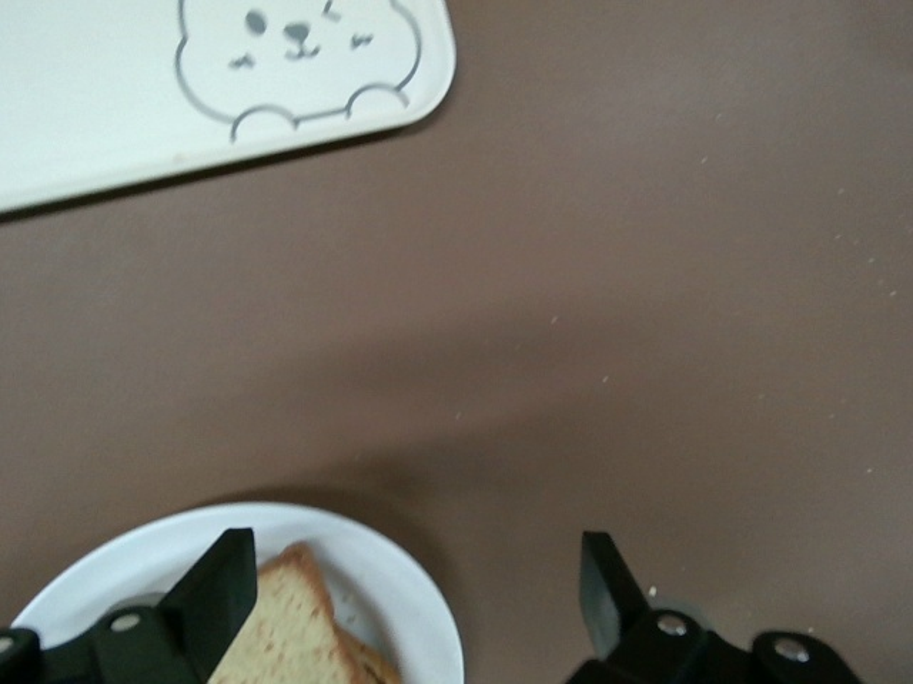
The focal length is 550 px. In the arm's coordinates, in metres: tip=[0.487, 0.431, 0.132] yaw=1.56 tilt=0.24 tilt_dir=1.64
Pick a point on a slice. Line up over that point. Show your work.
Slice: at (290, 641)
Where the gripper would land: (376, 430)
Error right in the picture ≈ -0.047 m
Error up in the picture ≈ -0.090 m
Picture right, in the arm's axes = (cos(yaw), sin(yaw)) = (cos(1.56), sin(1.56)) = (0.011, 1.000)
Picture up, in the arm's axes = (-sin(yaw), cos(yaw)) = (-1.000, 0.011)
Move = error right * picture right + error up * picture up = -0.047 * (0.011, 1.000) + (-0.090) * (-1.000, 0.011) = (0.089, -0.048) m
Goal = tip + move = (0.487, 0.431) + (0.089, -0.048) = (0.576, 0.383) m
Length of the move = sqrt(0.089^2 + (-0.048)^2) = 0.101 m
Lined up to begin with (within 0.02 m)? 0.101 >= 0.02, so no
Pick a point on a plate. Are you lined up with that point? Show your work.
Plate: at (388, 602)
Where the gripper would land: (376, 430)
Error right in the picture ≈ 0.001 m
Error up in the picture ≈ -0.086 m
Picture right, in the arm's axes = (cos(yaw), sin(yaw)) = (cos(1.56), sin(1.56)) = (0.011, 1.000)
Picture up, in the arm's axes = (-sin(yaw), cos(yaw)) = (-1.000, 0.011)
Move = error right * picture right + error up * picture up = 0.001 * (0.011, 1.000) + (-0.086) * (-1.000, 0.011) = (0.086, 0.000) m
Goal = tip + move = (0.487, 0.431) + (0.086, 0.000) = (0.573, 0.431) m
Length of the move = sqrt(0.086^2 + 0.000^2) = 0.086 m
Lined up (within 0.02 m)? 0.086 >= 0.02, so no
